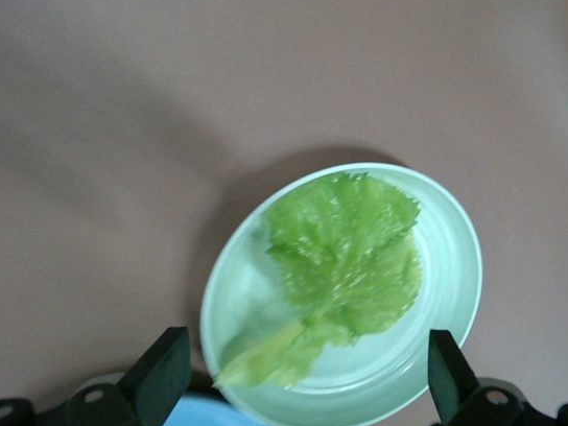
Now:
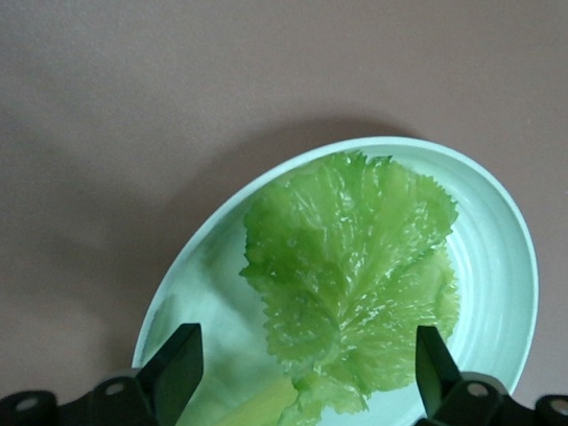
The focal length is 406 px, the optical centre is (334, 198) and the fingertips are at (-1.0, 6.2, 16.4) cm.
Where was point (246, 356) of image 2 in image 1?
[272, 304]
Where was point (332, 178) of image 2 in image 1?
[324, 190]
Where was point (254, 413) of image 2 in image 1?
[275, 341]
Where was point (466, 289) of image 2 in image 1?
[429, 263]
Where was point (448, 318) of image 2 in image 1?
[413, 285]
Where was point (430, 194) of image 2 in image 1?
[394, 199]
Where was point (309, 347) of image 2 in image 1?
[310, 298]
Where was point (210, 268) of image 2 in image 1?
[248, 248]
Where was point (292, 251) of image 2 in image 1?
[299, 237]
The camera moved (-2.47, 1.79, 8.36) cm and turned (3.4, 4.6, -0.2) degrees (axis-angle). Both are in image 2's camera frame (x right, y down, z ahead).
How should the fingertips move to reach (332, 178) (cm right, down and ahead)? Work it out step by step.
Same point in image 1: (324, 190)
Lens distortion: small
With the camera's turn undone = (324, 190) rotated by (-3.4, -4.6, 0.2) degrees = (291, 214)
Parallax in x = 291 - 332 = -41 px
Pixels from centre = 291 - 334 = -43 px
Depth = (focal length * move right - pixels from centre * move ahead) / parallax = (406 * (-2.47) - (-43) * 8.36) / (-41) = (-1002.82 - (-359.48)) / (-41) = -643.34 / (-41) = 15.7 cm
Right of the camera = (x - centre x) * depth / focal length = (332 - 334) * 15.7 / 406 = -0.1 cm
Down from the camera = (y - centre y) * depth / focal length = (178 - 198) * 15.7 / 406 = -0.8 cm
From the fingertips = (right, down, depth) - fingertips = (-0.1, -0.8, 15.7) - (-1.0, 6.2, 16.4) = (0.9, -7.0, -0.7) cm
Would the fingertips close on that exact spot? no
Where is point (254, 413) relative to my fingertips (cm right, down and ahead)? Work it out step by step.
Same point in image 1: (275, 341)
Lens distortion: small
With the camera's turn undone = (275, 341) rotated by (-3.4, -4.6, 0.2) degrees = (239, 371)
Parallax in y = 371 - 413 = -42 px
Pixels from centre = 371 - 198 = 173 px
Depth = (focal length * move down - pixels from centre * move ahead) / parallax = (406 * 1.79 - 173 * 8.36) / (-42) = (726.74 - 1446.28) / (-42) = -719.54 / (-42) = 17.1 cm
Right of the camera = (x - centre x) * depth / focal length = (254 - 334) * 17.1 / 406 = -3.4 cm
Down from the camera = (y - centre y) * depth / focal length = (413 - 198) * 17.1 / 406 = 9.1 cm
From the fingertips = (right, down, depth) - fingertips = (-3.4, 9.1, 17.1) - (-1.0, 6.2, 16.4) = (-2.4, 2.9, 0.7) cm
Would the fingertips close on that exact spot? no
